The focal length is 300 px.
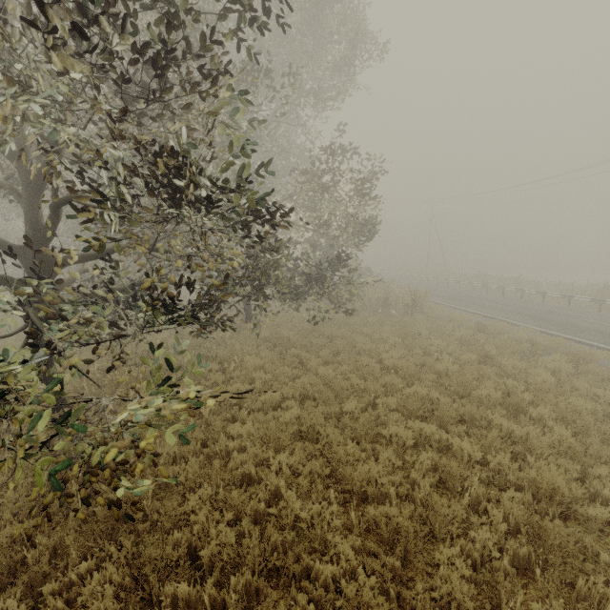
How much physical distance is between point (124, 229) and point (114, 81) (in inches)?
60.7

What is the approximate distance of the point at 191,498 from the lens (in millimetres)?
4613

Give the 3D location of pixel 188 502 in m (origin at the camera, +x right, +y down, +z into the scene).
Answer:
(-1.76, 2.98, 4.59)

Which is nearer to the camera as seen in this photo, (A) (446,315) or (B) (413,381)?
(B) (413,381)

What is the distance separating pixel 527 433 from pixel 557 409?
1.46m

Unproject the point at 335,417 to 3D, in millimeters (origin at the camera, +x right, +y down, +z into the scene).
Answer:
(748, 2814, 7598)

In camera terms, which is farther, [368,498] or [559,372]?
[559,372]

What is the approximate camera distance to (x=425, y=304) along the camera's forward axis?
68.0ft

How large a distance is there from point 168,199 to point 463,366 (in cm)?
946

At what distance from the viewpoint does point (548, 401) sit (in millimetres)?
7625

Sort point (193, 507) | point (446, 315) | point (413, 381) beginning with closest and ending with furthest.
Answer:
point (193, 507)
point (413, 381)
point (446, 315)

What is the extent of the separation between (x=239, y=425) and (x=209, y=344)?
566 centimetres

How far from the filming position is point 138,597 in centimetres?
336

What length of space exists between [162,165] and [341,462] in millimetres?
5478

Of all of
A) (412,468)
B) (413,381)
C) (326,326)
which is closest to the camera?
(412,468)

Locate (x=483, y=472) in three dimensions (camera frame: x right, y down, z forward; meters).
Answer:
(3.23, 3.02, 5.51)

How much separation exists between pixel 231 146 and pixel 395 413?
661cm

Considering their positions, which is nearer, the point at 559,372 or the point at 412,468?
the point at 412,468

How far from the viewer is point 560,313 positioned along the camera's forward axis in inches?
725

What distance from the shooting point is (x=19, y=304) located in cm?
515

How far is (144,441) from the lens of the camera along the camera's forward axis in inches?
99.8

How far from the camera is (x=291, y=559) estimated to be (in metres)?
3.78
